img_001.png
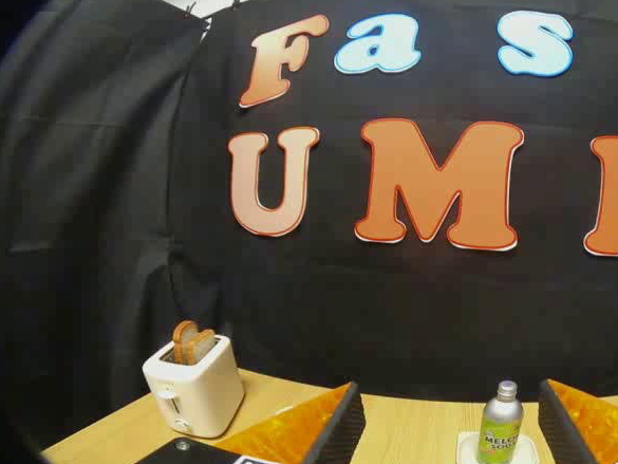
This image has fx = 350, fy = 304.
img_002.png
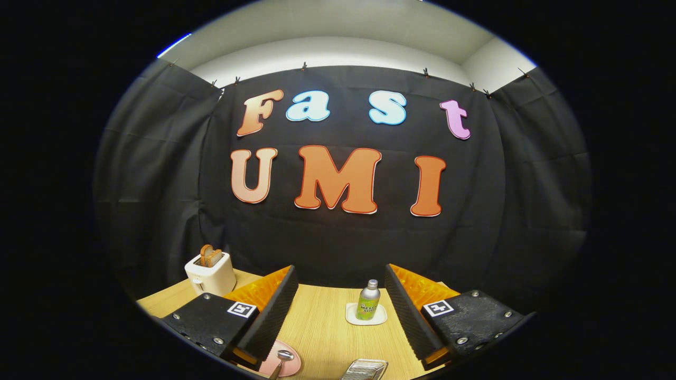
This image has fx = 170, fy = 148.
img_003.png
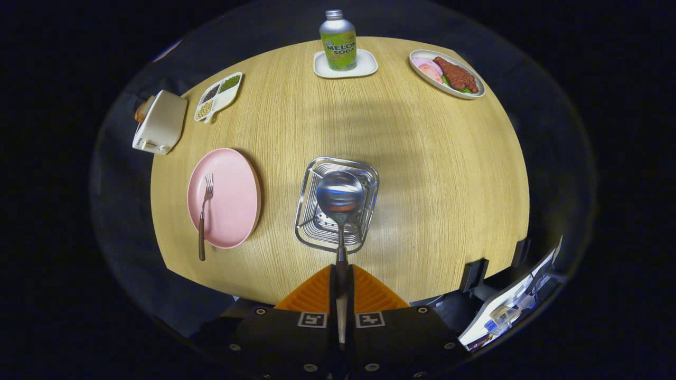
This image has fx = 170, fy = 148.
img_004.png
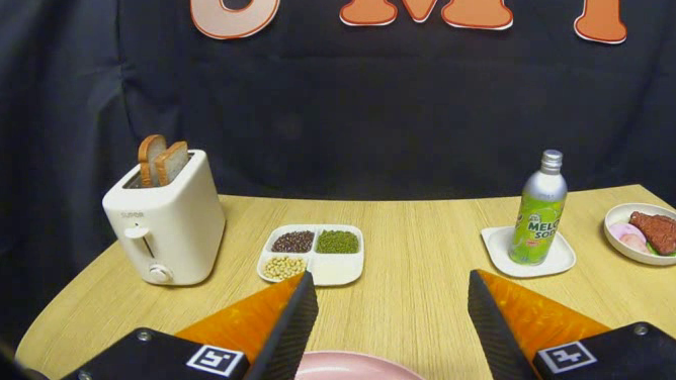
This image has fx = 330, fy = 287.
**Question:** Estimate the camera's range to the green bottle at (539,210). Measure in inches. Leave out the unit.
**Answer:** 15.0

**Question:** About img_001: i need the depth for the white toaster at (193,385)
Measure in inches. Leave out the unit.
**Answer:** 20.3

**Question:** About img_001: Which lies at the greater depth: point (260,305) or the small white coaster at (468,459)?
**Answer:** point (260,305)

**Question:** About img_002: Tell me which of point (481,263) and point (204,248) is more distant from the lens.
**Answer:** point (481,263)

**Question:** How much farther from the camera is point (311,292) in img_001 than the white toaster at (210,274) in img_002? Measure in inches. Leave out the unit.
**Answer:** 20.6

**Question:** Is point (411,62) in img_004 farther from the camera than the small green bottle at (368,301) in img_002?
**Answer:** yes

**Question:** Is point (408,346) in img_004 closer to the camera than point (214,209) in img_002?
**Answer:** yes

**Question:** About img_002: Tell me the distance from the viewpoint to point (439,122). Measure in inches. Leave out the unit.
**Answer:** 27.4

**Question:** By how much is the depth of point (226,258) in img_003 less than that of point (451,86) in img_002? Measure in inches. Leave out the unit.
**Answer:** 15.0

